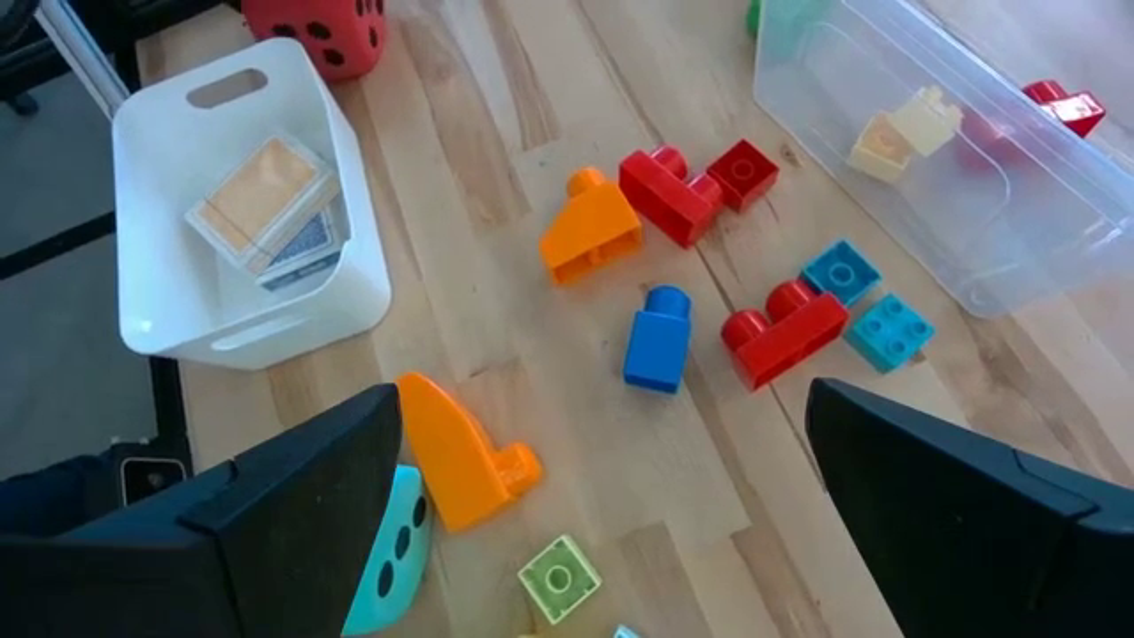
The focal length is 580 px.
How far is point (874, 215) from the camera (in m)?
0.36
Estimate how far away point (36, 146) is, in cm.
173.1
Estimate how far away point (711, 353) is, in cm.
35.0
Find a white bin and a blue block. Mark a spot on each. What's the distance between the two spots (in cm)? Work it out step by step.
White bin: at (240, 195), depth ≈ 39.1 cm
Blue block: at (654, 337), depth ≈ 32.7 cm
Offset in the image plane ≈ 28.7 cm
Depth offset = 39.1 - 32.7 = 6.4 cm
Total distance = sqrt(offset in the image plane^2 + depth offset^2) = sqrt(28.7^2 + 6.4^2) = 29.4 cm
